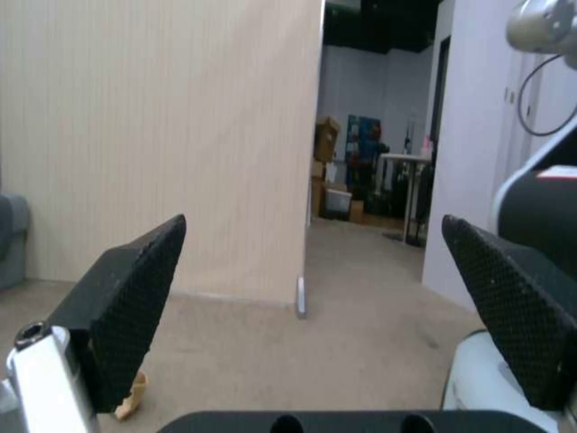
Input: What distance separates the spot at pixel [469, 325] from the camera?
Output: The camera is 1426 millimeters from the spot at pixel [469, 325].
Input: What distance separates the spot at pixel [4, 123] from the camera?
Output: The camera is 1259 millimeters from the spot at pixel [4, 123].
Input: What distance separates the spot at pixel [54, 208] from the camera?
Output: The camera is 1328 millimeters from the spot at pixel [54, 208].
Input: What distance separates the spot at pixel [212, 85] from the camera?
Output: The camera is 1271 millimeters from the spot at pixel [212, 85].
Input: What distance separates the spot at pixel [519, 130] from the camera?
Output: The camera is 1468 millimeters from the spot at pixel [519, 130].
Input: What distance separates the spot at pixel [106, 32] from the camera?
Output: The camera is 1218 millimeters from the spot at pixel [106, 32].
